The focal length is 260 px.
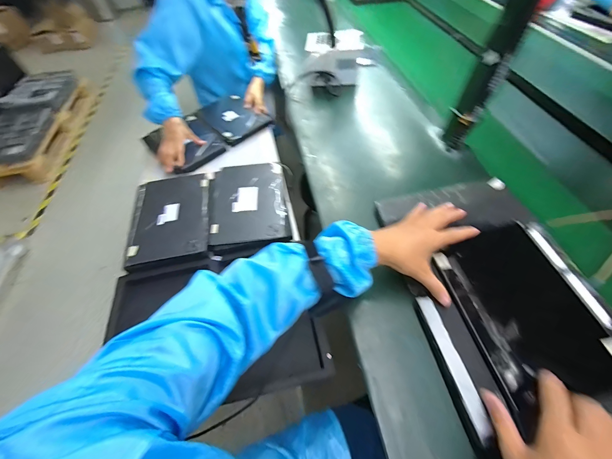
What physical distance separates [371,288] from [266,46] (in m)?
1.029

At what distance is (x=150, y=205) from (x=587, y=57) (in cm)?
148.9

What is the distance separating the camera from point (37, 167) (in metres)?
1.522

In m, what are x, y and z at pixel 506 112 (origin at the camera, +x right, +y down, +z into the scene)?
(0.751, -0.438, 0.972)

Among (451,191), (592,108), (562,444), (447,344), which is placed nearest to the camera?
(562,444)

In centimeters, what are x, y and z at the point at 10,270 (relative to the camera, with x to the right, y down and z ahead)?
(-136.4, 18.7, 119.7)

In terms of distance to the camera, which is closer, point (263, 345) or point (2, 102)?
point (263, 345)

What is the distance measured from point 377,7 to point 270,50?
0.542m

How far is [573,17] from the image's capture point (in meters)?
1.029

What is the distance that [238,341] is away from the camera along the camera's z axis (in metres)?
0.289

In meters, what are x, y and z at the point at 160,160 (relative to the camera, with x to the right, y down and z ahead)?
(-0.449, -0.211, 0.797)

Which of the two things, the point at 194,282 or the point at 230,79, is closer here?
the point at 194,282

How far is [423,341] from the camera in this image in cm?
40.2

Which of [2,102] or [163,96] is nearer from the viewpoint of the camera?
[163,96]

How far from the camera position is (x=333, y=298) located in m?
0.394

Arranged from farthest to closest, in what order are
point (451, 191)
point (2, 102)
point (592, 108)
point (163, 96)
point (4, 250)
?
point (2, 102) → point (4, 250) → point (592, 108) → point (163, 96) → point (451, 191)

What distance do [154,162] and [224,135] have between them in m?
0.233

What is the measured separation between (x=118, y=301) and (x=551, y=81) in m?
1.615

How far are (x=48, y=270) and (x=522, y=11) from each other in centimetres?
183.7

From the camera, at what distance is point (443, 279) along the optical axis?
1.354 ft

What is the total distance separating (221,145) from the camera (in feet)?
2.802

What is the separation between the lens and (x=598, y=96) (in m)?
0.888

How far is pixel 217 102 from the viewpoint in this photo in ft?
3.219
